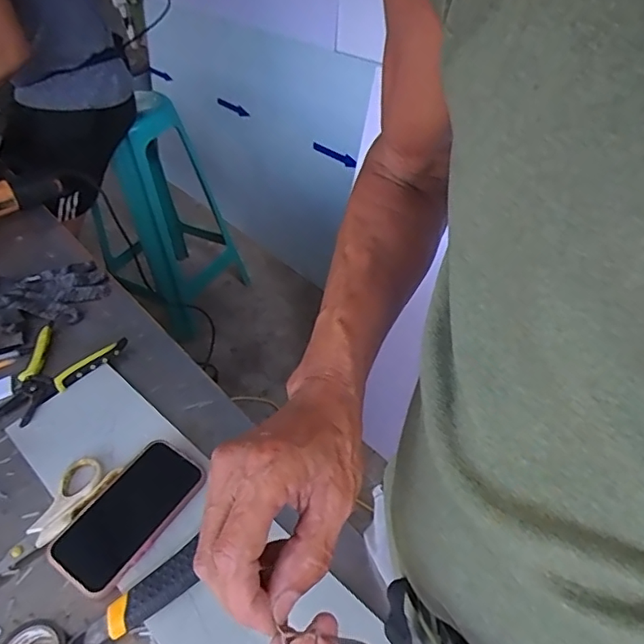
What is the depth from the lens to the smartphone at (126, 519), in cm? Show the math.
Edges: (183, 454), (67, 579)
True size across the line of sight ≈ 16.8 cm
Size in pixels = sqrt((183 - 67)^2 + (579 - 454)^2) = 171 px
Focal length ≈ 540 px
Depth = focal length * true size / size in pixels = 540 * 16.8 / 171 = 53.1 cm
